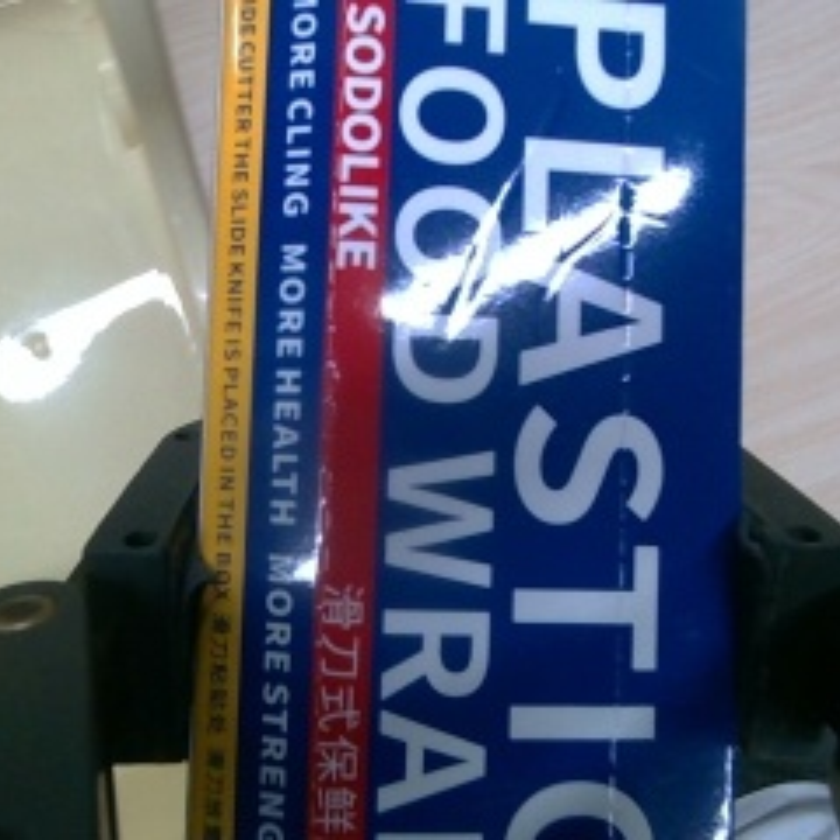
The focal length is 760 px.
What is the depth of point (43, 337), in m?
0.327
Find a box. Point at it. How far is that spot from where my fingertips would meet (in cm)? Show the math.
Where the fingertips would meet: pixel (429, 470), depth ≈ 11.4 cm
Box: pixel (474, 407), depth ≈ 7.7 cm
Ahead = object depth - fingertip depth = 7.7 - 11.4 = -3.7 cm
Right of the fingertips ≈ 0.2 cm
Down from the fingertips ≈ -0.9 cm
Distance = √(ahead² + right² + down²) = √((-3.7)² + 0.2² + (-0.9)²) = 3.8 cm
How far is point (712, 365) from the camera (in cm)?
7.8
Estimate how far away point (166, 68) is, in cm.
32.5
